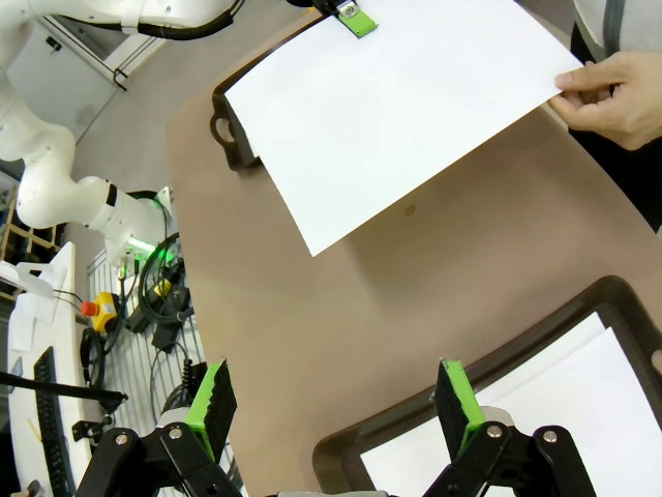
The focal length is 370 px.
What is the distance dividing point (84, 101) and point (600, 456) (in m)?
4.96

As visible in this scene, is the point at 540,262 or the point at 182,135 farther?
the point at 182,135

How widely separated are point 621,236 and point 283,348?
43.6cm

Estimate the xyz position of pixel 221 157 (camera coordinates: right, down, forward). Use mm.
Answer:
(-210, -191, 662)

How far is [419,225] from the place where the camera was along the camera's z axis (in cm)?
44.9

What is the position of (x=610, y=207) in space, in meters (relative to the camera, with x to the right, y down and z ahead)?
(0.325, -0.061, 0.350)

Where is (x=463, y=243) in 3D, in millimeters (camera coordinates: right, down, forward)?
(151, -18, 416)

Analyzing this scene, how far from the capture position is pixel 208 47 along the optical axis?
2.90 metres

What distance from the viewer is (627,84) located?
214mm

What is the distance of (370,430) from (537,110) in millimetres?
459

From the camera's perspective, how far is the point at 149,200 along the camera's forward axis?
0.89 m

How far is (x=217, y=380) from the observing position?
0.12 metres

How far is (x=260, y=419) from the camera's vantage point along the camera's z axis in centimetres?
44.5

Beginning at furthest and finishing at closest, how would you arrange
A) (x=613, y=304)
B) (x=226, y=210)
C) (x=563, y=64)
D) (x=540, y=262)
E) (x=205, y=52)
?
(x=205, y=52)
(x=226, y=210)
(x=540, y=262)
(x=613, y=304)
(x=563, y=64)

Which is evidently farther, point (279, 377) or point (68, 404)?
point (68, 404)

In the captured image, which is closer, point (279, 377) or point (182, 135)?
point (279, 377)

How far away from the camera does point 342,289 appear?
462mm

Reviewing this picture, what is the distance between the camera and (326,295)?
468 millimetres

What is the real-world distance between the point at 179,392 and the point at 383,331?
0.49 meters

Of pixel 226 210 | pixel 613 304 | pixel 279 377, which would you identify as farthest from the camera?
pixel 226 210

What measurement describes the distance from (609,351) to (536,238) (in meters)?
0.15

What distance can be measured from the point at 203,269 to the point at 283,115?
31.0cm

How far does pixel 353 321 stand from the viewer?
44.0 centimetres
